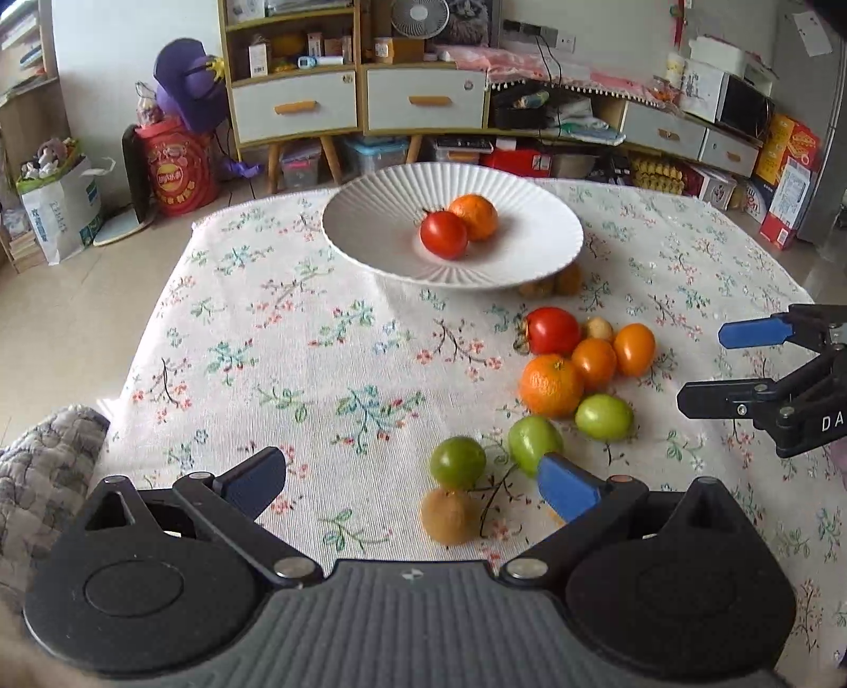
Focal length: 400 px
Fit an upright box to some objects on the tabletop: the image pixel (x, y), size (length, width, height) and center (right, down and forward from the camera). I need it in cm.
brown round fruit: [448, 517], [2.4, 2.3, 2.1], [1.1, 7.9, 16.4] cm
green cherry tomato: [458, 462], [2.5, 2.1, 2.2], [1.6, 5.9, 18.2] cm
green cherry tomato: [602, 417], [3.2, 2.0, 2.3], [10.0, 4.3, 20.1] cm

